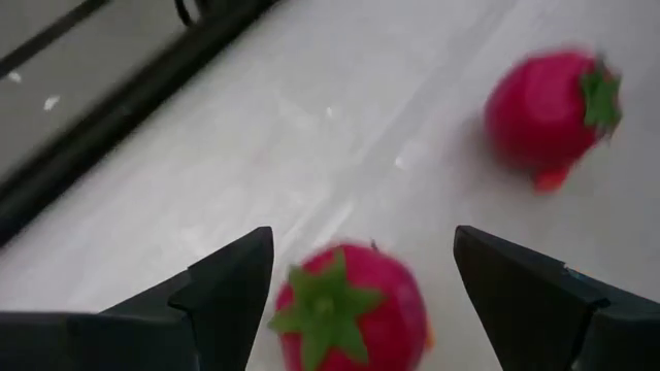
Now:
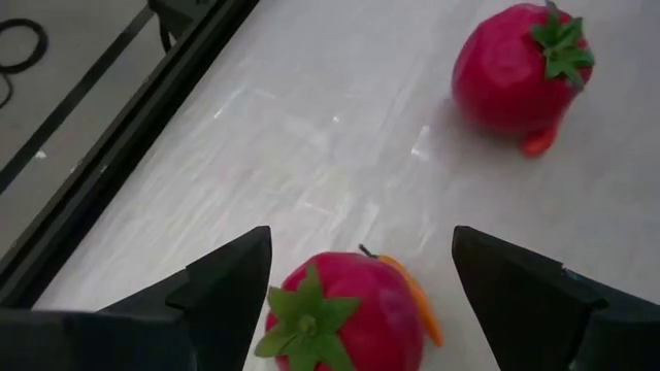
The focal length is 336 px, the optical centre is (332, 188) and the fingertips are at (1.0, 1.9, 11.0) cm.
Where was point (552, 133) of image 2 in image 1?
[565, 173]
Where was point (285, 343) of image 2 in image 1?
[299, 322]
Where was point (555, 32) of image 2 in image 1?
[597, 83]
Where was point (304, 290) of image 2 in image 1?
[326, 273]
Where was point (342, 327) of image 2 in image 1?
[359, 315]
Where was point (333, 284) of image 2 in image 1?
[355, 273]
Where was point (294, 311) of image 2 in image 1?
[312, 292]
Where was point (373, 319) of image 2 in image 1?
[389, 311]
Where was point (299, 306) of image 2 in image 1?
[318, 288]
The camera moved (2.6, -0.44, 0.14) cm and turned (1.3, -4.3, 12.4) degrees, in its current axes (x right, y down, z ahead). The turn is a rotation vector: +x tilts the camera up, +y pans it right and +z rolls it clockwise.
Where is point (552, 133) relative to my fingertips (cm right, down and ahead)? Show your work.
Match in image 1: (565, 173)
Lens distortion: small
Without the rotation = (565, 173) rotated by (-1.3, 4.3, -12.4) degrees = (595, 125)
Disparity in x = 595 − 552 = 43 px
Pixels from centre = 595 − 332 = 263 px
Depth = (focal length × move right − pixels from centre × move ahead) ÷ disparity = (336 × 2.6 − 263 × 0.14) ÷ 43 = (873.6 − 36.82) ÷ 43 = 836.78 ÷ 43 = 19.5 cm
Right of the camera ≈ 12.9 cm
Down from the camera ≈ -3.3 cm
From the fingertips = (right, down, depth) − fingertips = (12.9, -3.3, 19.5) − (1.0, 1.9, 11.0) = (11.9, -5.2, 8.5) cm
Between the fingers? no
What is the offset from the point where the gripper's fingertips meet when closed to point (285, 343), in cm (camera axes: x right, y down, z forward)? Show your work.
Match in image 1: (299, 322)
Lens distortion: small
Without the rotation = (299, 322) rotated by (-1.3, 4.3, -12.4) degrees = (354, 332)
Disparity in x = 354 − 285 = 69 px
Pixels from centre = 354 − 332 = 22 px
Depth = (focal length × move right − pixels from centre × move ahead) ÷ disparity = (336 × 2.6 − 22 × 0.14) ÷ 69 = (873.6 − 3.08) ÷ 69 = 870.52 ÷ 69 = 12.6 cm
Right of the camera = (x − centre x) × depth ÷ focal length = (285 − 332) × 12.6 ÷ 336 = -1.8 cm
Down from the camera = (y − centre y) × depth ÷ focal length = (343 − 188) × 12.6 ÷ 336 = 5.8 cm
From the fingertips = (right, down, depth) − fingertips = (-1.8, 5.8, 12.6) − (1.0, 1.9, 11.0) = (-2.8, 3.9, 1.6) cm
Between the fingers? no
